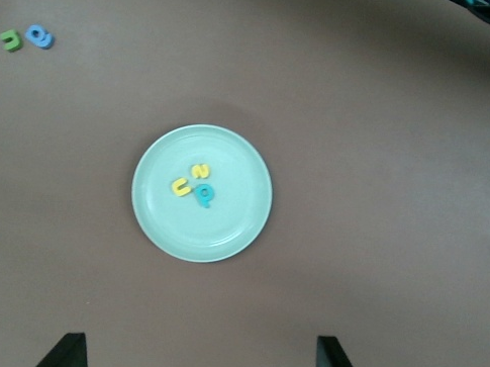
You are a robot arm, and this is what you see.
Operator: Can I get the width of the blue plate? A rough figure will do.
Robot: 20 cm.
